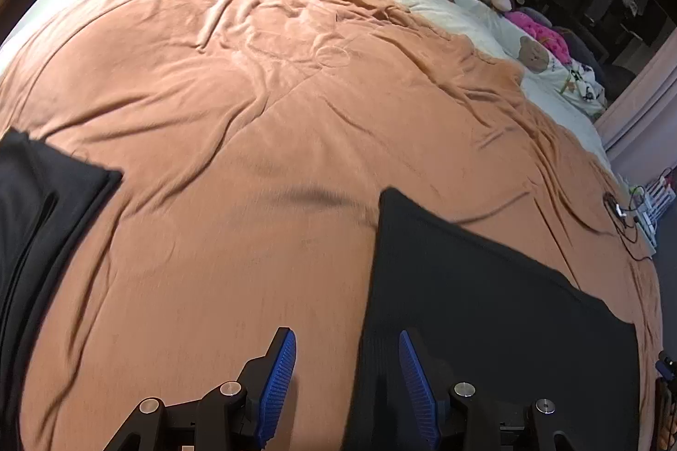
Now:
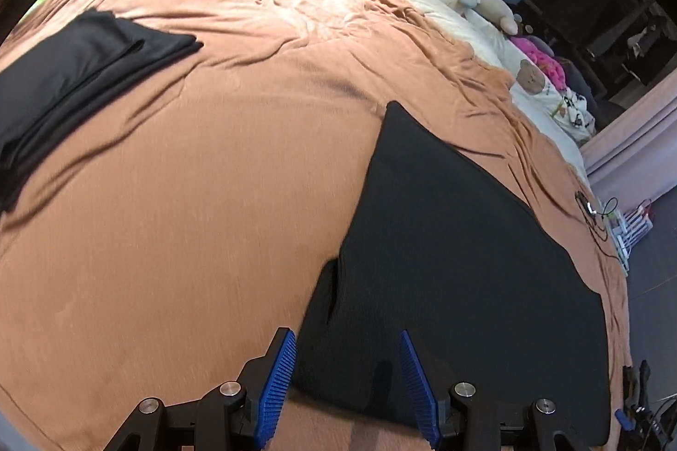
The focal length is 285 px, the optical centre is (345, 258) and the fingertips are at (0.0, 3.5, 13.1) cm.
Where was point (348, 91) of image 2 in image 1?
[322, 200]
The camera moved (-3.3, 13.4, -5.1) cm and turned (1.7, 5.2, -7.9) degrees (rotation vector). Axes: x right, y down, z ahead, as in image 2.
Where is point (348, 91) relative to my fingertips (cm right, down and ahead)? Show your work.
In image 1: (322, 200)
Lens distortion: too large to triangulate
Depth ~ 27.3 cm
Right of the camera ~ 0.4 cm
Down from the camera ~ -18.3 cm
Offset = (right, down, depth) - fingertips = (0.4, -18.3, 27.3) - (0.0, 3.5, 13.1) = (0.4, -21.8, 14.2) cm
Is that point where the fingertips would close? no
